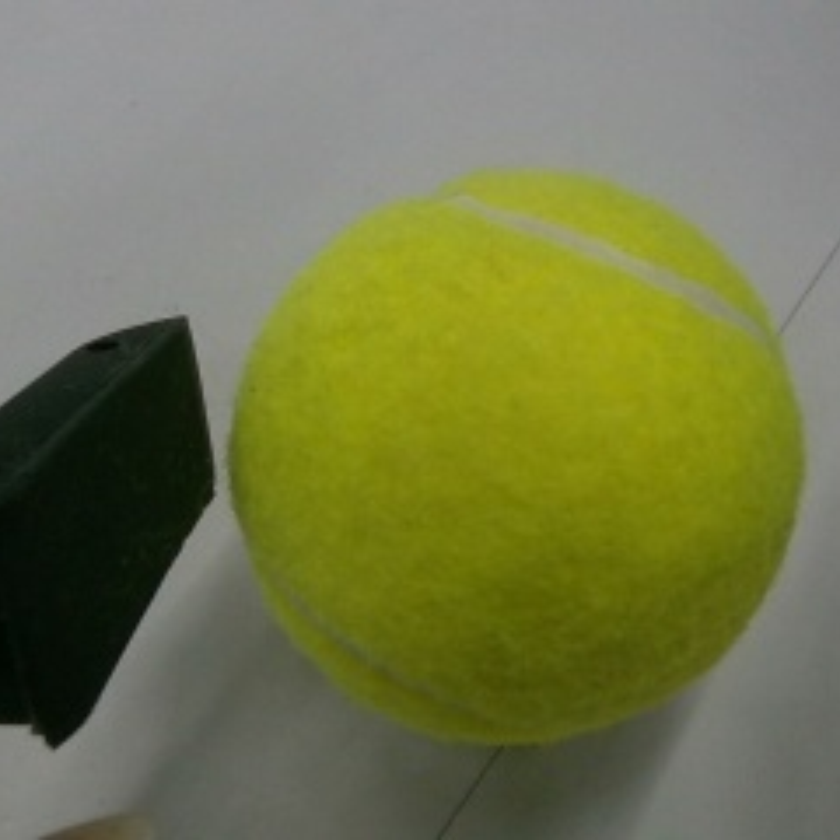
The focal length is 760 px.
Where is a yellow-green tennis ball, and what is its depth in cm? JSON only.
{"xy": [519, 456], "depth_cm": 6.1}
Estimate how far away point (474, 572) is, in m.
0.062
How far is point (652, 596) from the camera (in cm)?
6.6
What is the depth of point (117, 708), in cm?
10.6
